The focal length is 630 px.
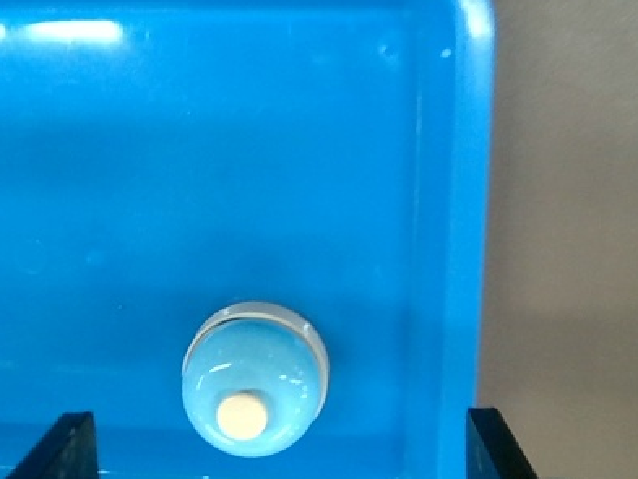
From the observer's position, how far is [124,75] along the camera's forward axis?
26.0cm

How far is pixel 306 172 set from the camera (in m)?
0.265

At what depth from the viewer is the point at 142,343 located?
29.2cm

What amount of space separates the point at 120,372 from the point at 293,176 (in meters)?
0.124

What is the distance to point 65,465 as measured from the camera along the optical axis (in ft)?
0.444

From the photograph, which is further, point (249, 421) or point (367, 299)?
point (367, 299)

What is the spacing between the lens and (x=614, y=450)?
11.49 inches

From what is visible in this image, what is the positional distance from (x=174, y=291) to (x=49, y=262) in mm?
58

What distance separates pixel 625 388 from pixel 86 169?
10.13 inches

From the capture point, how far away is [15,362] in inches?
11.78

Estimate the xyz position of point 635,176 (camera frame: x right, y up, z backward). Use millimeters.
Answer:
(132, 27, -260)

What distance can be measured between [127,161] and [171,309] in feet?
0.226

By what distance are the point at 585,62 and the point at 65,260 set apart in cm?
23.9

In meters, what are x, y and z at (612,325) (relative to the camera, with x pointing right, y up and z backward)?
(0.129, -0.037, -0.277)

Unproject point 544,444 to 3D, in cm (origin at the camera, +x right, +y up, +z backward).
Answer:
(10.3, -9.3, -29.3)

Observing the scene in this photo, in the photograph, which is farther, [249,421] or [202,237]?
[202,237]

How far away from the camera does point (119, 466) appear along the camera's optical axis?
1.005ft

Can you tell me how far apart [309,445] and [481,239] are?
5.16 inches

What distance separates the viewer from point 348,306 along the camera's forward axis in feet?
0.919

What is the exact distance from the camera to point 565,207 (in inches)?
10.42
